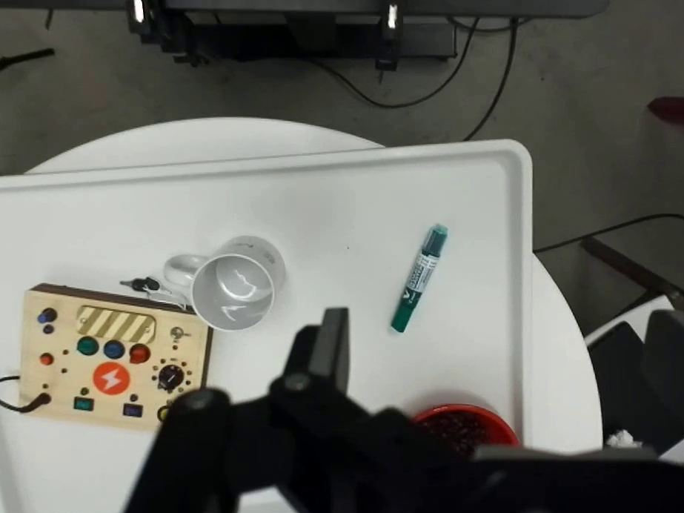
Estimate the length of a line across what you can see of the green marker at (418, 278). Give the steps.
Real size: about 13.5 cm
Edge pixels: (395, 329), (442, 226)
Size in pixels = sqrt((442 - 395)^2 + (329 - 226)^2) = 113 px
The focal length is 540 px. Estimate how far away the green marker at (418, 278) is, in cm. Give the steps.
Depth = focal length * real size / size in pixels = 540 * 13.5 / 113 = 64.5 cm
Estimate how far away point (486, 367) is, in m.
0.676
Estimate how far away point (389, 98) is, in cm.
138.8
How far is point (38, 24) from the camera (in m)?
1.288
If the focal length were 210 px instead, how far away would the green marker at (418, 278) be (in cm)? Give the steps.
Depth = focal length * real size / size in pixels = 210 * 13.5 / 113 = 25.1 cm
